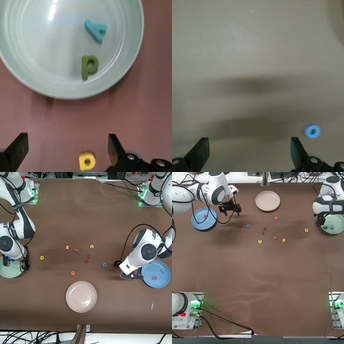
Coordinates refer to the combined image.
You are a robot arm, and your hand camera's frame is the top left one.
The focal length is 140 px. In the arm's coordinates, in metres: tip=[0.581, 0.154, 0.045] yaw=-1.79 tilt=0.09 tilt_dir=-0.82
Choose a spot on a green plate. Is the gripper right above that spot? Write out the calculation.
Green plate: pixel (16, 68)
Where the gripper would land: (69, 123)
Gap right in the image ~ -0.068 m
Gap up in the image ~ 0.083 m
Image right, in the arm's axes = (cos(yaw), sin(yaw)) = (cos(-1.79), sin(-1.79)) = (-0.217, -0.976)
Image up, in the arm's axes = (-sin(yaw), cos(yaw)) = (0.976, -0.217)
Move = gap right * image right + gap up * image up = -0.068 * (-0.217, -0.976) + 0.083 * (0.976, -0.217) = (0.096, 0.048) m
Target = tip + move = (0.581, 0.154) + (0.096, 0.048) = (0.677, 0.202) m
Distance to move = sqrt(0.096**2 + 0.048**2) = 0.107 m
Lined up (within 0.02 m)? 0.107 >= 0.02, so no
